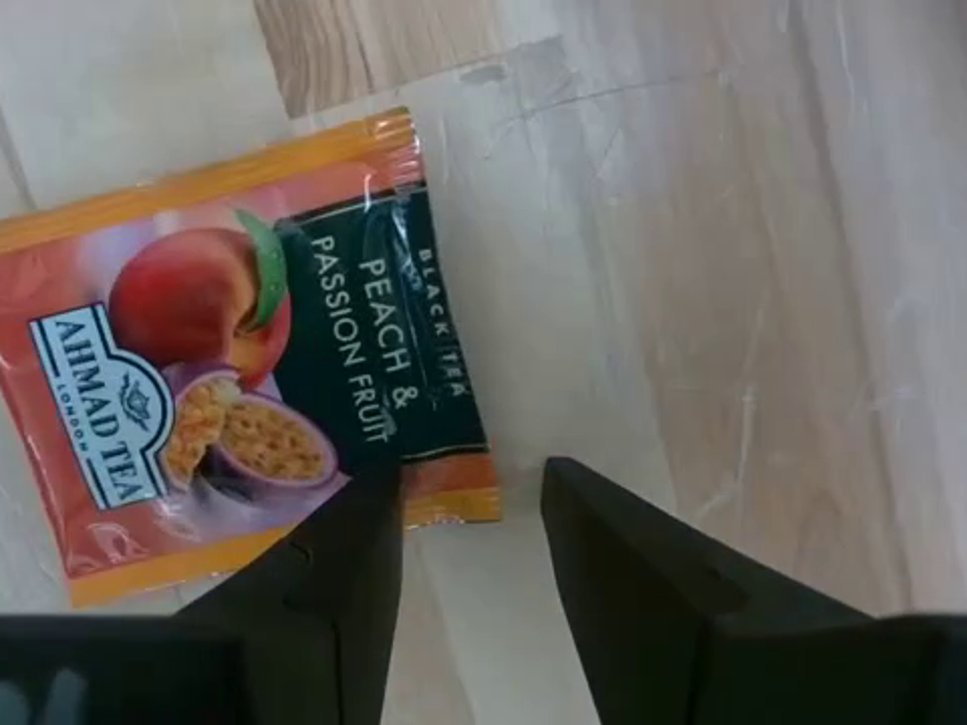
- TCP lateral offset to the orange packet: left by 4.3 cm
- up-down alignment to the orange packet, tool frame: up by 2.8 cm
